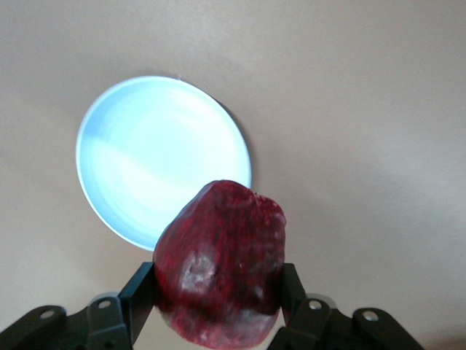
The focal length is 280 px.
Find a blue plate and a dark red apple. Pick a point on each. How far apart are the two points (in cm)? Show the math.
Blue plate: pixel (156, 138), depth ≈ 32.1 cm
Dark red apple: pixel (219, 255), depth ≈ 11.9 cm
Offset in the image plane ≈ 11.3 cm
Depth offset = 32.1 − 11.9 = 20.2 cm
Total distance = √(offset in the image plane² + depth offset²) = √(11.3² + 20.2²) = 23.1 cm
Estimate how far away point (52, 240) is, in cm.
38.7
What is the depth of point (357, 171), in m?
0.31
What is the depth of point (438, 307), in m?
0.34
